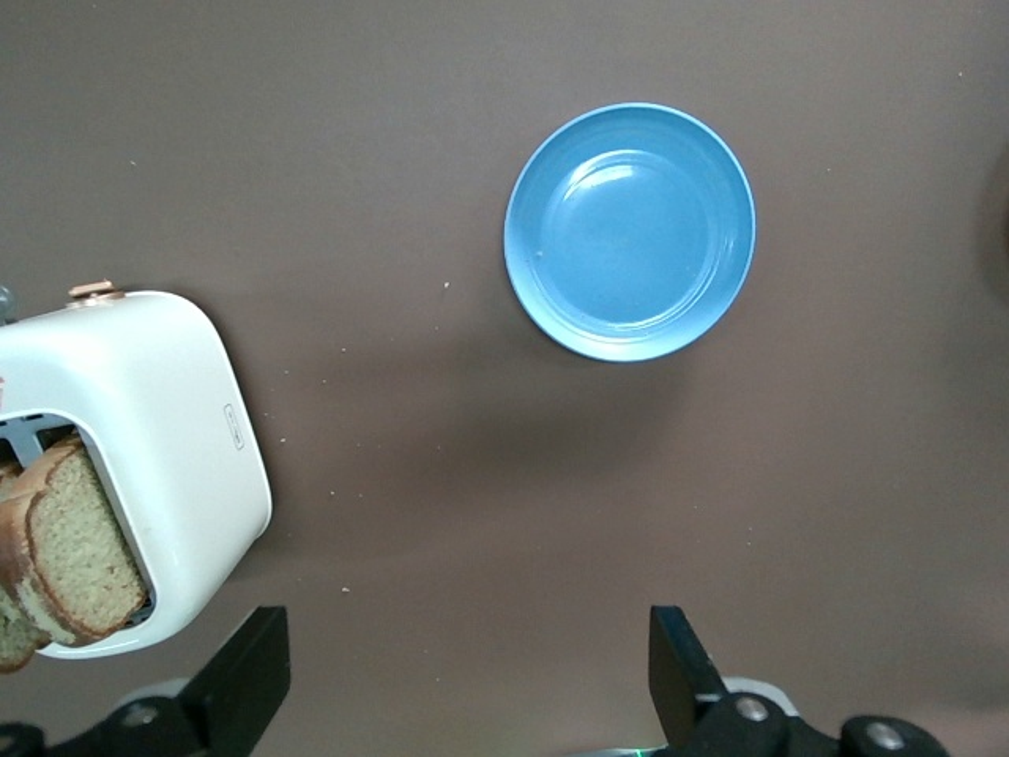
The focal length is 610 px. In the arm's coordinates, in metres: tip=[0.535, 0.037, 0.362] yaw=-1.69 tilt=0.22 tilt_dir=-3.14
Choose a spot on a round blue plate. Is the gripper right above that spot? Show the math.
Round blue plate: pixel (632, 220)
Going straight down, the gripper lands at: (484, 329)
Offset right in the image ≈ 0.123 m
Offset up in the image ≈ 0.087 m
Image right, in the arm's axes = (cos(yaw), sin(yaw)) = (cos(-1.69), sin(-1.69)) = (-0.119, -0.993)
Image up, in the arm's axes = (-sin(yaw), cos(yaw)) = (0.993, -0.119)
Move = offset right × image right + offset up × image up = 0.123 × (-0.119, -0.993) + 0.087 × (0.993, -0.119) = (0.072, -0.132) m
Target = tip + move = (0.535, 0.037) + (0.072, -0.132) = (0.607, -0.095) m
Distance to move = √(0.072² + (-0.132)²) = 0.150 m
Lined up (within 0.02 m)? 0.150 ≥ 0.02, so no
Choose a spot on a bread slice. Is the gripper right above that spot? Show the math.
Bread slice: pixel (68, 568)
Going straight down, the gripper lands at: (484, 329)
Offset right in the image ≈ -0.231 m
Offset up in the image ≈ -0.083 m
Image right, in the arm's axes = (cos(yaw), sin(yaw)) = (cos(-1.69), sin(-1.69)) = (-0.119, -0.993)
Image up, in the arm's axes = (-sin(yaw), cos(yaw)) = (0.993, -0.119)
Move = offset right × image right + offset up × image up = -0.231 × (-0.119, -0.993) + (-0.083) × (0.993, -0.119) = (-0.055, 0.239) m
Target = tip + move = (0.535, 0.037) + (-0.055, 0.239) = (0.480, 0.276) m
Distance to move = √((-0.055)² + 0.239²) = 0.245 m
Lined up (within 0.02 m)? 0.245 ≥ 0.02, so no
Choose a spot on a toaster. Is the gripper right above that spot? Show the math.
Toaster: pixel (128, 369)
Going straight down, the gripper lands at: (484, 329)
Offset right in the image ≈ -0.220 m
Offset up in the image ≈ 0.011 m (measured in the arm's xy plane; from this camera angle, the point appears below the landing spot)
Image right, in the arm's axes = (cos(yaw), sin(yaw)) = (cos(-1.69), sin(-1.69)) = (-0.119, -0.993)
Image up, in the arm's axes = (-sin(yaw), cos(yaw)) = (0.993, -0.119)
Move = offset right × image right + offset up × image up = -0.220 × (-0.119, -0.993) + 0.011 × (0.993, -0.119) = (0.037, 0.217) m
Target = tip + move = (0.535, 0.037) + (0.037, 0.217) = (0.572, 0.254) m
Distance to move = √(0.037² + 0.217²) = 0.220 m
Lined up (within 0.02 m)? 0.220 ≥ 0.02, so no
